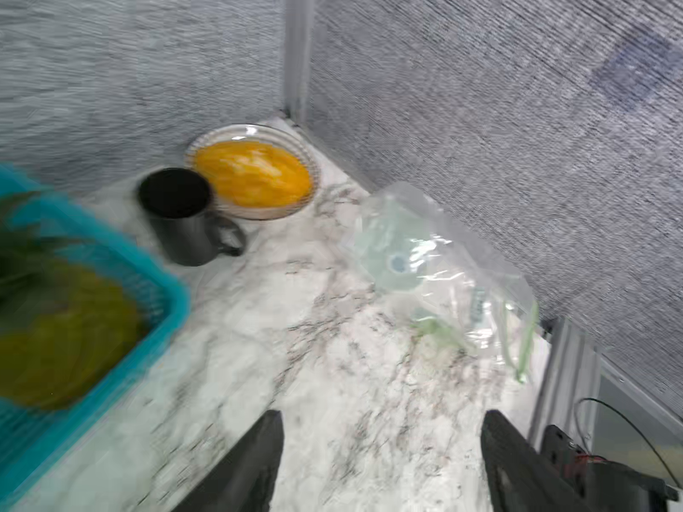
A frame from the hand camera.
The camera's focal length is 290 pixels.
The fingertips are 29.3 cm off the table.
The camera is 39.5 cm above the table.
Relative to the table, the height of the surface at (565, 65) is 29.9 cm.
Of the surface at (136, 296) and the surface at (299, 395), the surface at (299, 395) is lower.
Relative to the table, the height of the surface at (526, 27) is 30.7 cm.
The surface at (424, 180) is 4.8 cm above the table.
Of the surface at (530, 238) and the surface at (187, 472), the surface at (187, 472) is lower.
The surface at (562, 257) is 9.8 cm above the table.
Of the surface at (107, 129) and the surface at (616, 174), the surface at (107, 129) is lower.
